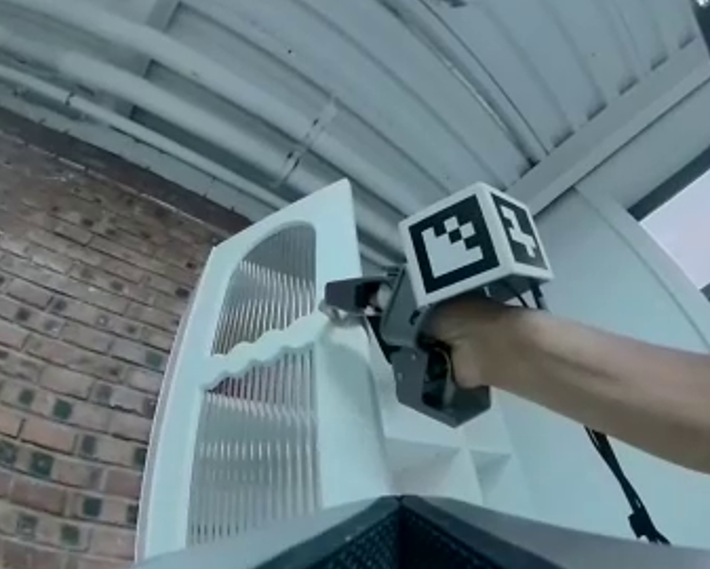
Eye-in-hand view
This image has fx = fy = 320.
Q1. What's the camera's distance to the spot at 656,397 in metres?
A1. Around 0.120 m.

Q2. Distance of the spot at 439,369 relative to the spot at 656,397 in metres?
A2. Around 0.144 m.

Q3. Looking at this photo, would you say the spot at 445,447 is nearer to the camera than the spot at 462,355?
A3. No.

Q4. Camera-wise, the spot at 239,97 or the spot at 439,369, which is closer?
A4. The spot at 439,369.

